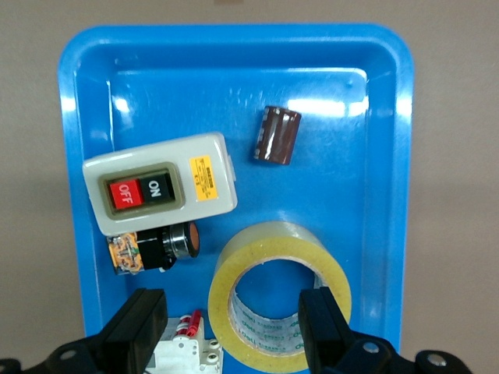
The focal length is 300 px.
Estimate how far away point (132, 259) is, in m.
0.238
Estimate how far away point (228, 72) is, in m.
0.247
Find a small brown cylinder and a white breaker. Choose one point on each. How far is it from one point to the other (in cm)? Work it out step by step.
Small brown cylinder: pixel (277, 135), depth ≈ 23.3 cm
White breaker: pixel (184, 351), depth ≈ 24.6 cm
Difference across the image ≈ 19.0 cm
Depth difference = 24.6 - 23.3 = 1.3 cm
Distance = √(difference across the image² + depth difference²) = √(19.0² + 1.3²) = 19.0 cm
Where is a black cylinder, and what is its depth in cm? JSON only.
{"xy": [168, 243], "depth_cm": 23.6}
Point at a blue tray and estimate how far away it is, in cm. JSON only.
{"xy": [374, 156], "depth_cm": 25.3}
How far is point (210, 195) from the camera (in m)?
0.211
